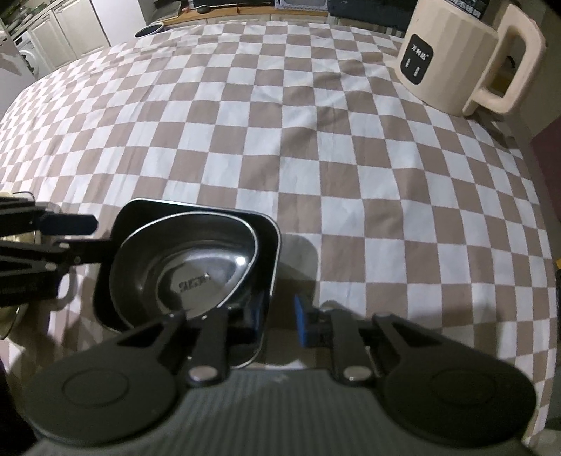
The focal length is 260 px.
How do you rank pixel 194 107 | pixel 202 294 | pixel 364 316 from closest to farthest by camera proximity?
1. pixel 202 294
2. pixel 364 316
3. pixel 194 107

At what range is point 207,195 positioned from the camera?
0.779ft

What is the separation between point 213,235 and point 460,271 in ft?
0.746

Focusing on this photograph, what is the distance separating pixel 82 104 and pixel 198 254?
0.390m

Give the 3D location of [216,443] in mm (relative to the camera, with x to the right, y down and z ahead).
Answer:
(-11, 36, 35)

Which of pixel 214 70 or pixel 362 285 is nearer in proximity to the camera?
pixel 362 285

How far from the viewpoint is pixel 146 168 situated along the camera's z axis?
25.1 centimetres

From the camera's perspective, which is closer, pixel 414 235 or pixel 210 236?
pixel 210 236

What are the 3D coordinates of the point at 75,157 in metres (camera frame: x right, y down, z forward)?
(-0.281, -0.110, 0.264)

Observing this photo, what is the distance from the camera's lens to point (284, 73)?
30.0cm

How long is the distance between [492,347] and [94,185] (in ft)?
1.544

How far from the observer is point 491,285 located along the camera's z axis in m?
0.203

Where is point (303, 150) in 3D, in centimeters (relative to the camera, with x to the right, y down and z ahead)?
(2.3, -8.8, 25.4)

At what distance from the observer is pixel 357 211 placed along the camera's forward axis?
9.07 inches

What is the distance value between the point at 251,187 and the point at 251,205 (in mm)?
19

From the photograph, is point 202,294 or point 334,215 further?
point 334,215

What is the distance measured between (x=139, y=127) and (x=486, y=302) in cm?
44.2

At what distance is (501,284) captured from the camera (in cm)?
20.3

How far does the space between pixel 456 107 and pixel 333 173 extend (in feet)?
0.740

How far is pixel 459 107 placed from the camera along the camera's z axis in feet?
0.866

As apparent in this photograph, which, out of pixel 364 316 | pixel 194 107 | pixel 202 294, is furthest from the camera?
pixel 194 107

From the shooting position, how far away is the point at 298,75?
299 mm

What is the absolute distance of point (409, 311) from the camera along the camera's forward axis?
0.653 feet
